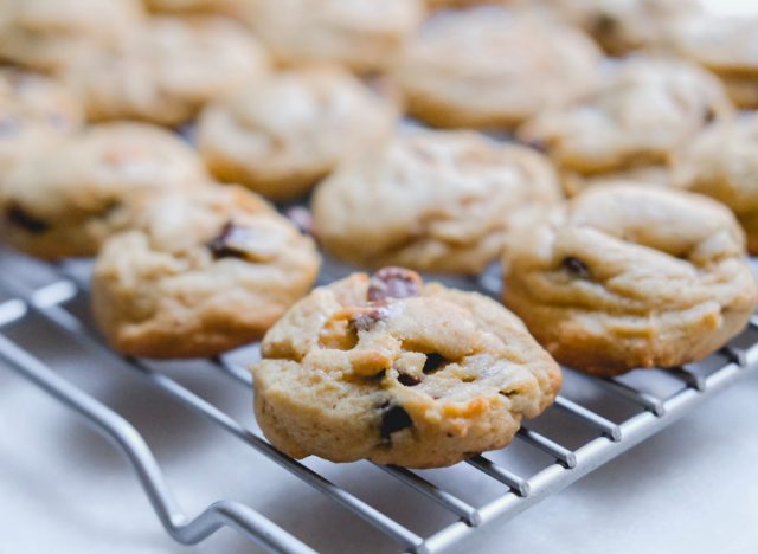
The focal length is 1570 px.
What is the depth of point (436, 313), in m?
0.295
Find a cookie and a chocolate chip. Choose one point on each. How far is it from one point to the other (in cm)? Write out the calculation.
Cookie: at (399, 374), depth ~ 28.6 cm
Chocolate chip: at (393, 284), depth ~ 30.8 cm
Difference in the image plane ~ 1.6 cm
Depth difference = 30.8 - 28.6 = 2.2 cm
Straight-line distance = sqrt(difference in the image plane**2 + depth difference**2) = sqrt(1.6**2 + 2.2**2) = 2.7 cm
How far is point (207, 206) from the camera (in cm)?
34.7
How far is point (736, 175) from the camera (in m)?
0.355
